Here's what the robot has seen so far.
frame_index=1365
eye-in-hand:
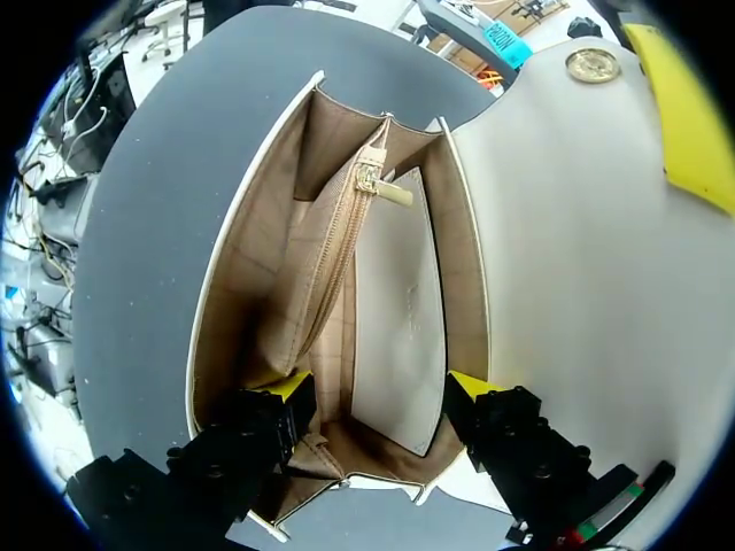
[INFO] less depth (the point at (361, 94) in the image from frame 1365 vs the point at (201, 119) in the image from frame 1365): The point at (201, 119) in the image from frame 1365
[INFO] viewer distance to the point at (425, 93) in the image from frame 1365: 281 millimeters
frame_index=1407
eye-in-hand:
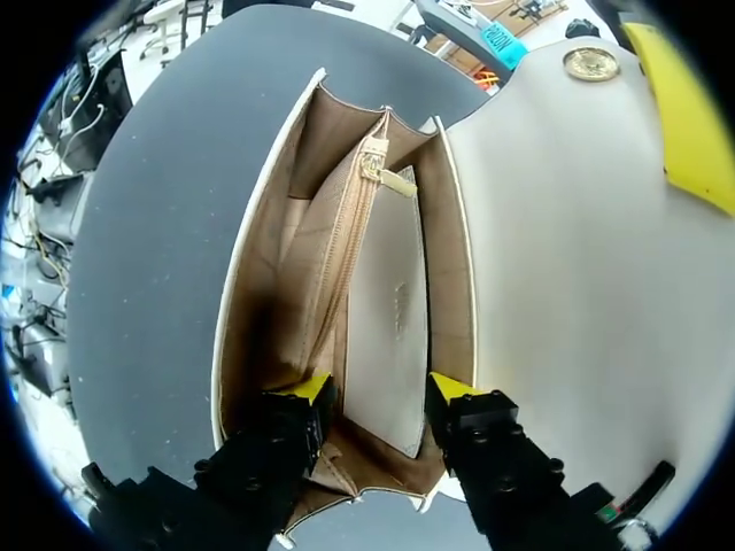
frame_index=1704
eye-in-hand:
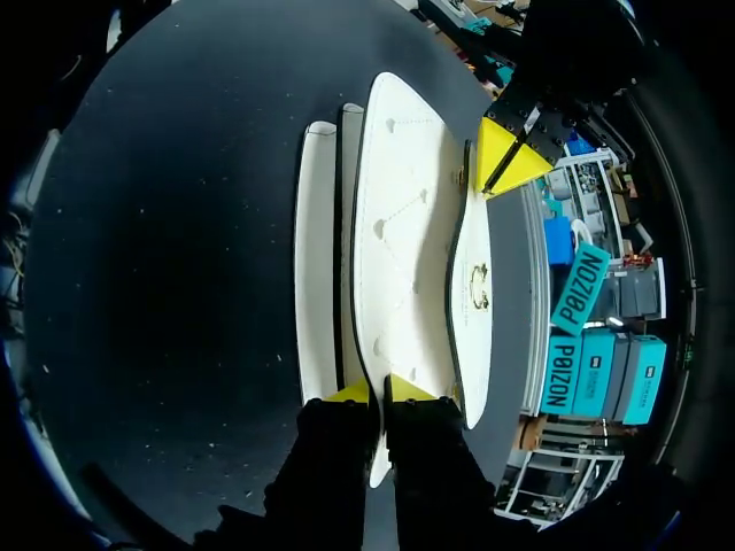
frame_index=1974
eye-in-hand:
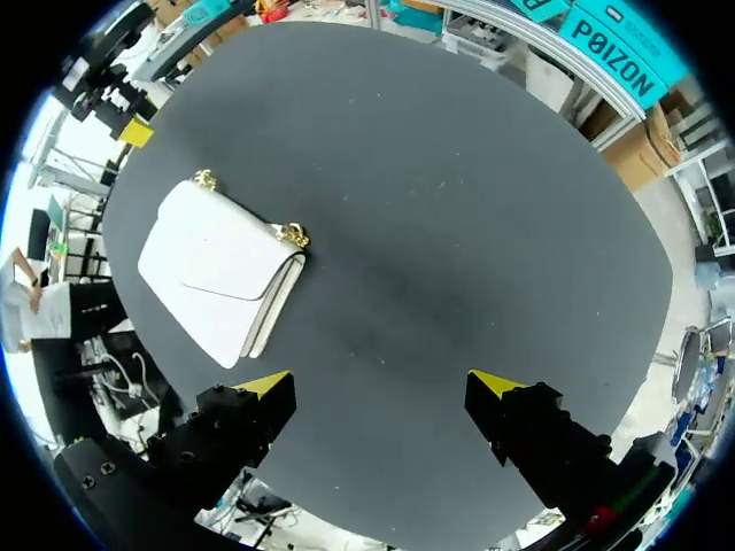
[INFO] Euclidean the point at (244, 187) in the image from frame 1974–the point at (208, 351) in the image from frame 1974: 197 millimeters
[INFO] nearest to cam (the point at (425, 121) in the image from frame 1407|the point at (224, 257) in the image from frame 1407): The point at (224, 257) in the image from frame 1407
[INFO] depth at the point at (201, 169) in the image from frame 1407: 144 millimeters
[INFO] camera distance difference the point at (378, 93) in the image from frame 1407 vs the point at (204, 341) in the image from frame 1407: 105 millimeters
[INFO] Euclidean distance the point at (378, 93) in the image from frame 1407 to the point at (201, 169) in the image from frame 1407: 232 millimeters
